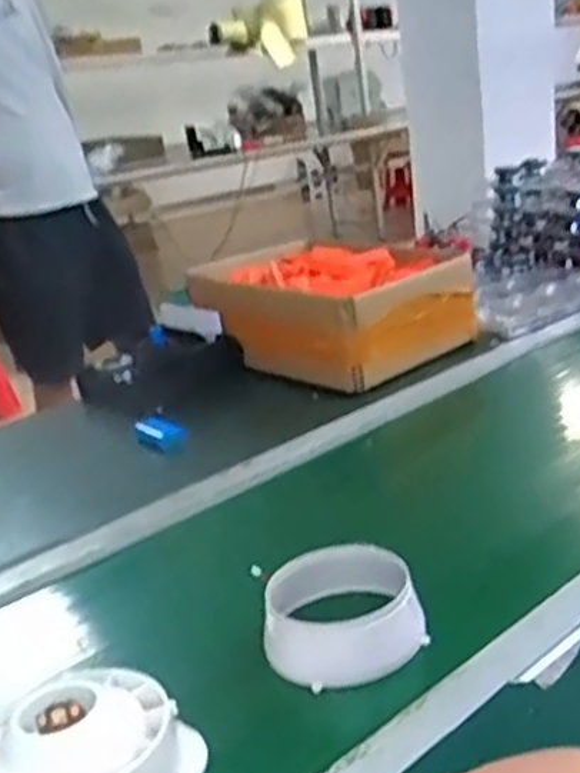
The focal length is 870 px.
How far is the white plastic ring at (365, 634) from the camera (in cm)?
69.4
